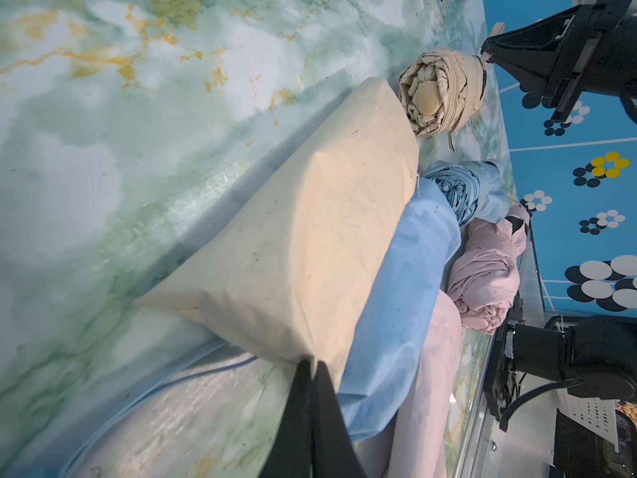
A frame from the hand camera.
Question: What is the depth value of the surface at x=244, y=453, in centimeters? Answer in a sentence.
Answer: The camera is separated from the surface at x=244, y=453 by 12 cm.

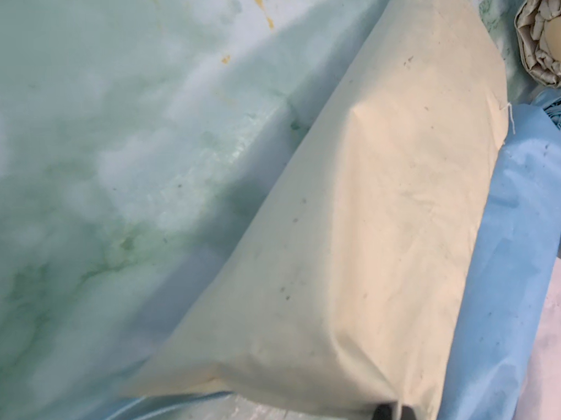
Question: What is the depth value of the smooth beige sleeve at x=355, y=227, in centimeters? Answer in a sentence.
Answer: The camera is separated from the smooth beige sleeve at x=355, y=227 by 10 cm.

